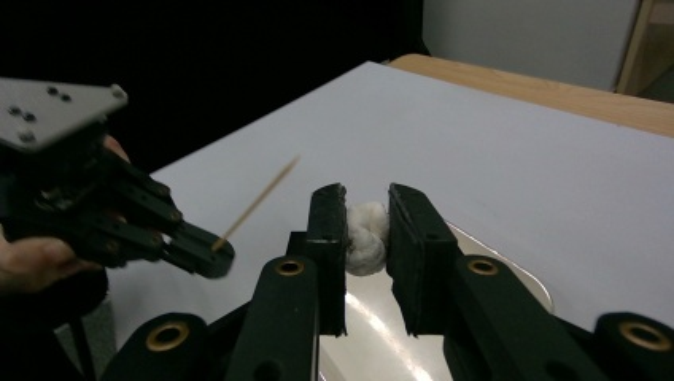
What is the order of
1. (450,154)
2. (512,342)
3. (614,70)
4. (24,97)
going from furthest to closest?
(614,70) > (450,154) > (24,97) > (512,342)

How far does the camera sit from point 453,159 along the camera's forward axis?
372 mm

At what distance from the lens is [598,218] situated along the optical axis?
27.4cm

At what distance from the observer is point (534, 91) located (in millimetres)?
465

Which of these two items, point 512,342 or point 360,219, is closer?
point 512,342

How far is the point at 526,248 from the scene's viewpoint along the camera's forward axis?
0.269 m

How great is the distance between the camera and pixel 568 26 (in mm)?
1196

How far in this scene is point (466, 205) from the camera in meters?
0.318

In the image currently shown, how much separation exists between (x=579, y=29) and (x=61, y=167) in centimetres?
150.4

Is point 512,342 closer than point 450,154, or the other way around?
point 512,342

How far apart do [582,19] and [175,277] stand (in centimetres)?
145.1

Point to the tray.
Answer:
[525, 278]

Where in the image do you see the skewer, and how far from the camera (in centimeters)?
(259,199), 40.1 centimeters

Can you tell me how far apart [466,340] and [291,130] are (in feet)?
1.534

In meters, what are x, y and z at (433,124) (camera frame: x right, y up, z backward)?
(0.121, 0.082, -0.433)

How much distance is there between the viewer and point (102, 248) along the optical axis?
195 mm

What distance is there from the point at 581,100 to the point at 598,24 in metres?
1.022

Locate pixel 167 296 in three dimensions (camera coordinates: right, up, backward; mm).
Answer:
(-158, -99, -322)

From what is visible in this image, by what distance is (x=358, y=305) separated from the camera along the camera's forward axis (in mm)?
265
